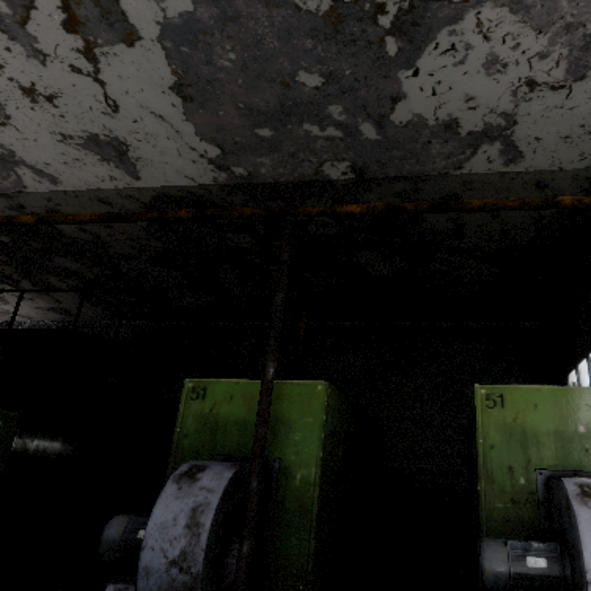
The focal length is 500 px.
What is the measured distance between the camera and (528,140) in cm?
738

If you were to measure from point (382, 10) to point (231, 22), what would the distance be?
1.89m

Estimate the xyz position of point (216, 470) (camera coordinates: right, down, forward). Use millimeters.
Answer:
(-771, 1830, 5744)

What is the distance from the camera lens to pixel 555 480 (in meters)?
5.13

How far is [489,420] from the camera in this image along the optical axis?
237 inches

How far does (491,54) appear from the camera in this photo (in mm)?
5928

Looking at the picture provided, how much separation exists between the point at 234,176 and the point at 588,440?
7.23 m

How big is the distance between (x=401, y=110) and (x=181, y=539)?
604 cm

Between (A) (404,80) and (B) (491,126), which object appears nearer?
(A) (404,80)

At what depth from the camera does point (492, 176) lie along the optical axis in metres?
8.43

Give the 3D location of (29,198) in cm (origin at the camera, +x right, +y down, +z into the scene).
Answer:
(-546, -212, 1152)

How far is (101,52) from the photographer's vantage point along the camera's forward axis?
7047mm

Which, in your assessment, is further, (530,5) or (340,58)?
(340,58)

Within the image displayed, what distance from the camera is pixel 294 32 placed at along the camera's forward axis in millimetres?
6146

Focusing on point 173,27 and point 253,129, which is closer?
point 173,27

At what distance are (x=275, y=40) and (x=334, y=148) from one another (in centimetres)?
234

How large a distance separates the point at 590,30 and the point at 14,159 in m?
9.82

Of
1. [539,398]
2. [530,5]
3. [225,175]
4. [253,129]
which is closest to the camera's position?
[530,5]

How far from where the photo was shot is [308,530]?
6280 millimetres

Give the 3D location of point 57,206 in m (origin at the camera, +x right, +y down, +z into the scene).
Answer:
(-4.99, -2.00, 11.72)

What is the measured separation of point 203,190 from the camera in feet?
33.6

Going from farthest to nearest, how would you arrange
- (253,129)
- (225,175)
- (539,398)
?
(225,175), (253,129), (539,398)

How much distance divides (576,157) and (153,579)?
317 inches
